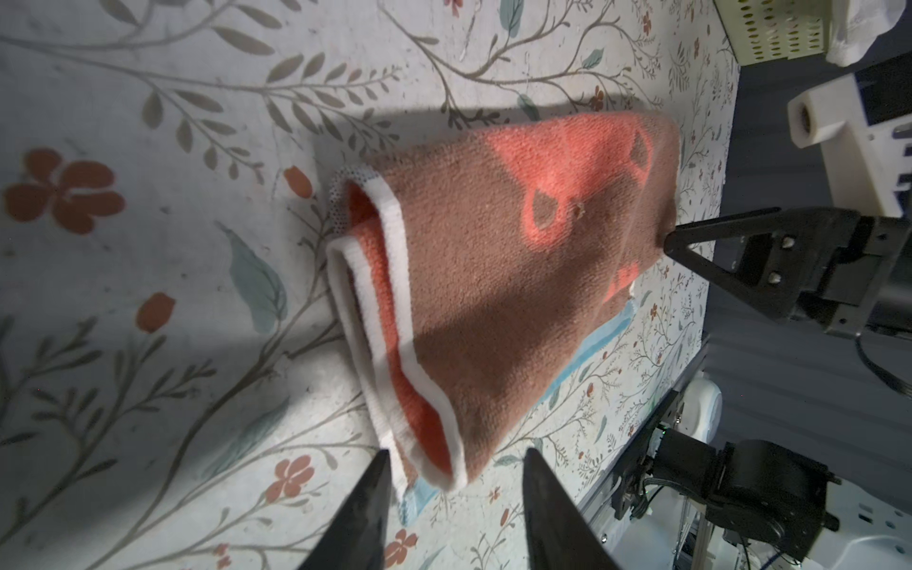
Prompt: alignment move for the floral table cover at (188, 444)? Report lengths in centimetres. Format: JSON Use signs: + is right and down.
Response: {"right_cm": -7.5, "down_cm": -0.9}

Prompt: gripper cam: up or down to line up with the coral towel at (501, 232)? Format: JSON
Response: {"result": "up"}

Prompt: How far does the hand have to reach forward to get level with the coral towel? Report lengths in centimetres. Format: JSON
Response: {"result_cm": 6.6}

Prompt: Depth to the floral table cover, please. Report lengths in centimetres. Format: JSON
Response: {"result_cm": 9.1}

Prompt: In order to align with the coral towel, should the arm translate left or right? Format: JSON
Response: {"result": "right"}

